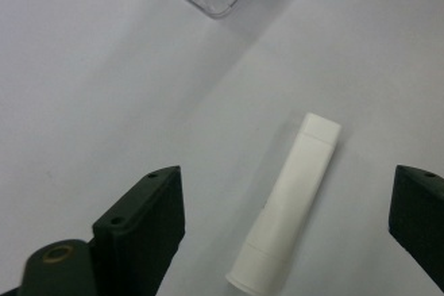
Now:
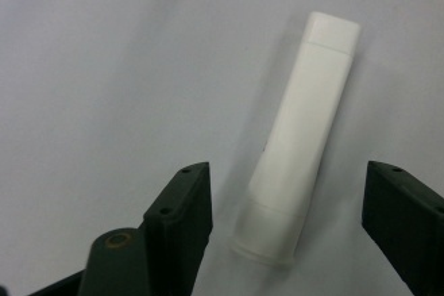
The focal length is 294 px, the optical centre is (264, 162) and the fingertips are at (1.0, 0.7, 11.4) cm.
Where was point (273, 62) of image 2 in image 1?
[276, 142]
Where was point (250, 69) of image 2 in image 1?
[258, 144]
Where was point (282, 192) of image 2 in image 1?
[275, 241]
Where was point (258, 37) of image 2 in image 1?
[267, 122]
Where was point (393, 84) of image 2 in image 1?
[364, 169]
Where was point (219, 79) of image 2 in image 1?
[232, 149]
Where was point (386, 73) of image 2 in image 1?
[360, 160]
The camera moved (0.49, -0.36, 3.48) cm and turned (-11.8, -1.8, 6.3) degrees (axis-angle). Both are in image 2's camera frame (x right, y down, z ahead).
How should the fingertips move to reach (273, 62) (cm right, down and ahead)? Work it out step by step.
In image 1: (276, 142)
Lens distortion: small
Corrected for the turn = (276, 142) rotated by (11.8, 1.8, -6.3) degrees = (280, 78)
Shift in y = 78 − 62 = 16 px
Pixels from centre = 78 − 162 = -84 px
Depth = (focal length × move down − pixels from centre × move ahead) / shift = (294 × (-0.36) − (-84) × 3.48) / 16 = (-105.84 − (-292.32)) / 16 = 186.48 / 16 = 11.7 cm
Right of the camera = (x − centre x) × depth / focal length = (273 − 264) × 11.7 / 294 = 0.4 cm
Down from the camera = (y − centre y) × depth / focal length = (62 − 162) × 11.7 / 294 = -4.0 cm
From the fingertips = (right, down, depth) − fingertips = (0.4, -4.0, 11.7) − (1.0, 0.7, 11.4) = (-0.6, -4.7, 0.3) cm
Between the fingers? no
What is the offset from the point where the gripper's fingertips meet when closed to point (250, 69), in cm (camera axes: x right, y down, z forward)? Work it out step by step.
In image 1: (258, 144)
Lens distortion: small
Corrected for the turn = (258, 144) rotated by (11.8, 1.8, -6.3) degrees = (262, 82)
Shift in y = 82 − 69 = 13 px
Pixels from centre = 82 − 162 = -80 px
Depth = (focal length × move down − pixels from centre × move ahead) / shift = (294 × (-0.36) − (-80) × 3.48) / 13 = (-105.84 − (-278.4)) / 13 = 172.56 / 13 = 13.3 cm
Right of the camera = (x − centre x) × depth / focal length = (250 − 264) × 13.3 / 294 = -0.6 cm
Down from the camera = (y − centre y) × depth / focal length = (69 − 162) × 13.3 / 294 = -4.2 cm
From the fingertips = (right, down, depth) − fingertips = (-0.6, -4.2, 13.3) − (1.0, 0.7, 11.4) = (-1.6, -4.9, 1.9) cm
Between the fingers? no
